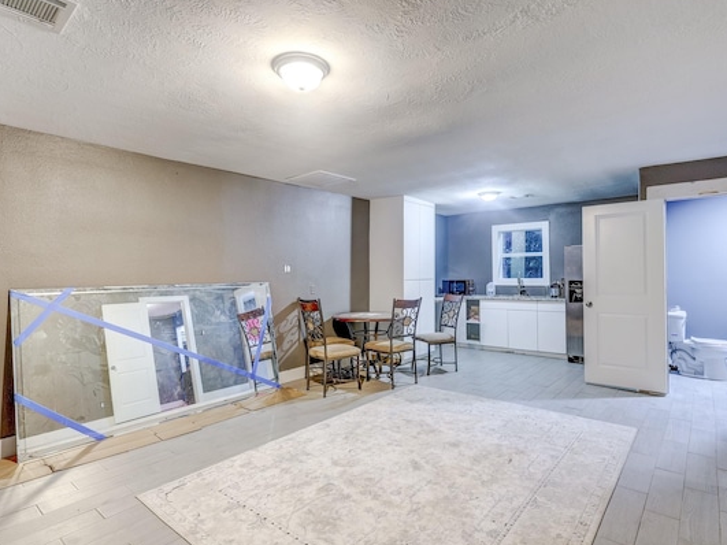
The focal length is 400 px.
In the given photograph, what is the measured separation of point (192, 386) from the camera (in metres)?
3.82

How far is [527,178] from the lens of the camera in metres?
4.76

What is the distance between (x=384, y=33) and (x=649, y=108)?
2.07 meters

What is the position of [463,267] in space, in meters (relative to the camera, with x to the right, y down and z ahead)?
(1.91, -0.09, 7.63)

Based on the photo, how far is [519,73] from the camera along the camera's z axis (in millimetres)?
2247

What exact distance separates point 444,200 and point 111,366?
4780 millimetres

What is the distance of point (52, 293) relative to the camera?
10.4ft

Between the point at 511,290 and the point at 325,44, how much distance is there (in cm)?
605

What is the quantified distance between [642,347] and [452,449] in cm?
277

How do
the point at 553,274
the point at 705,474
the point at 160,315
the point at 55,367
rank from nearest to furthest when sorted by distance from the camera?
the point at 705,474 → the point at 55,367 → the point at 160,315 → the point at 553,274

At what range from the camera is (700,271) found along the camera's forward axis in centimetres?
534

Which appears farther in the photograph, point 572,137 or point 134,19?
point 572,137

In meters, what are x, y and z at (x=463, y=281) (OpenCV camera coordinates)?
(1.77, 0.16, 7.08)

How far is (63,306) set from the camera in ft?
10.6

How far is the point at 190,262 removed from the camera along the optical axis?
4098 millimetres

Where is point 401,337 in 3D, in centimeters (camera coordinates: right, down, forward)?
(48, 82, 502)

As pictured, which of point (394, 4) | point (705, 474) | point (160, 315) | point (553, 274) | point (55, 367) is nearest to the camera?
point (394, 4)

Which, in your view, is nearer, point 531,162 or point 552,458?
point 552,458

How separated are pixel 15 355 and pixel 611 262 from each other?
5.62 m

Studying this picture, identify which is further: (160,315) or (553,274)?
(553,274)

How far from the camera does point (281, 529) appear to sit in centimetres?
203

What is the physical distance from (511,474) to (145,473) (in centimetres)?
239

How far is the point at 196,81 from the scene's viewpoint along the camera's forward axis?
235 cm
